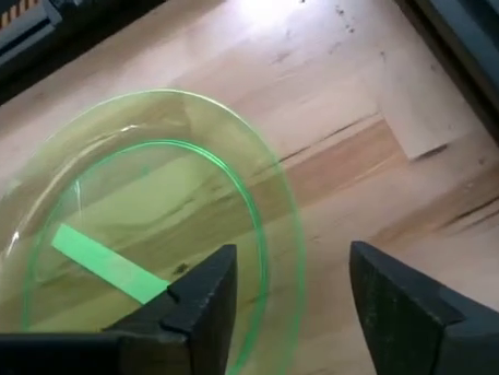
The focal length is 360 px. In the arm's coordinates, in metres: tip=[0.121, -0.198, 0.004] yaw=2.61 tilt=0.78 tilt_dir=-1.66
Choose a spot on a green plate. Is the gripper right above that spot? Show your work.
Green plate: pixel (141, 208)
Spot straight below the gripper: (313, 266)
Error right in the image ≈ -0.078 m
Error up in the image ≈ 0.030 m
Image right, in the arm's axes = (cos(yaw), sin(yaw)) = (cos(2.61), sin(2.61)) = (-0.862, 0.507)
Image up, in the arm's axes = (-sin(yaw), cos(yaw)) = (-0.507, -0.862)
Move = error right * image right + error up * image up = -0.078 * (-0.862, 0.507) + 0.030 * (-0.507, -0.862) = (0.052, -0.065) m
Target = tip + move = (0.121, -0.198) + (0.052, -0.065) = (0.173, -0.263) m
Length of the move = sqrt(0.052^2 + (-0.065)^2) = 0.083 m
Lined up (within 0.02 m)? 0.083 >= 0.02, so no
